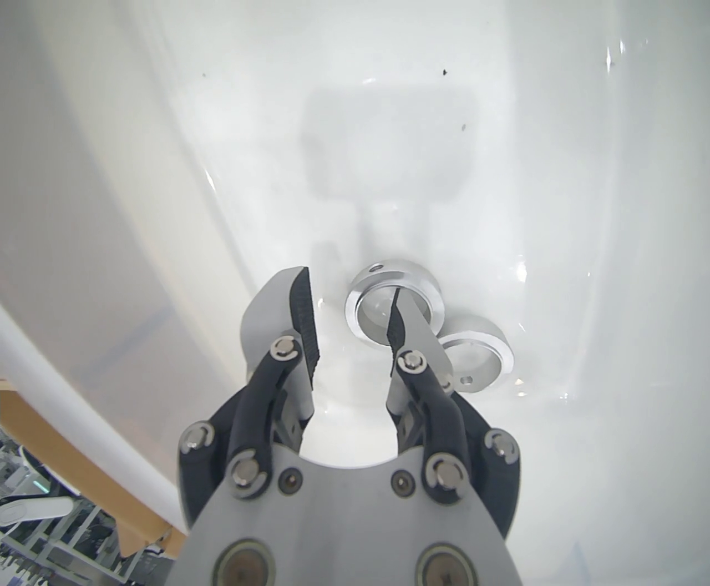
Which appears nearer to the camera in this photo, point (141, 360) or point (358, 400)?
point (141, 360)

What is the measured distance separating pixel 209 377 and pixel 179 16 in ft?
0.646

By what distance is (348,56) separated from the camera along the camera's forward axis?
3.72 inches

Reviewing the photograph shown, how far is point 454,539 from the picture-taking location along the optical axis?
0.160 ft

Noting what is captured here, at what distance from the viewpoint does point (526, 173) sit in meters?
0.104

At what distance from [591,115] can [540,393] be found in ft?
0.485

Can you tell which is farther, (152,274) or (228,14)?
(152,274)

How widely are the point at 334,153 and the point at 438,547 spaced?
129 millimetres

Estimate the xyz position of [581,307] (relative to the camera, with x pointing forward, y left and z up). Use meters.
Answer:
(0.128, -0.118, -0.005)

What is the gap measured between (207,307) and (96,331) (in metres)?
0.057

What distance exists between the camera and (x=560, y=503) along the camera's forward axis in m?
0.218

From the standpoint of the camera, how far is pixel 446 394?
0.078 meters

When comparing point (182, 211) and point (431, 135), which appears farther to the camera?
point (182, 211)

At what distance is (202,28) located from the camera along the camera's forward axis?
9.5 centimetres

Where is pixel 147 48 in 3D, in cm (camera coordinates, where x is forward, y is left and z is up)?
(10.1, 8.4, 10.5)

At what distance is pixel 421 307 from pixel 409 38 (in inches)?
4.09

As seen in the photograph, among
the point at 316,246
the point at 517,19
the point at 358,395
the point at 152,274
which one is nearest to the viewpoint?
the point at 517,19

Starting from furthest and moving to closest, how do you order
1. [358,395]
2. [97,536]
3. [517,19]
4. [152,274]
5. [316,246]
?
[97,536] > [358,395] > [152,274] > [316,246] > [517,19]

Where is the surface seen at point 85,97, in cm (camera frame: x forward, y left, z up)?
(11.4, 12.6, 9.6)

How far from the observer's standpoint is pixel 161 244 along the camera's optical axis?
0.150m

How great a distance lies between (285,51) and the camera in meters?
0.096

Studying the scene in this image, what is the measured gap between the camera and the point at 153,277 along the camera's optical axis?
159 mm

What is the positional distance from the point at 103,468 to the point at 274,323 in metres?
0.068
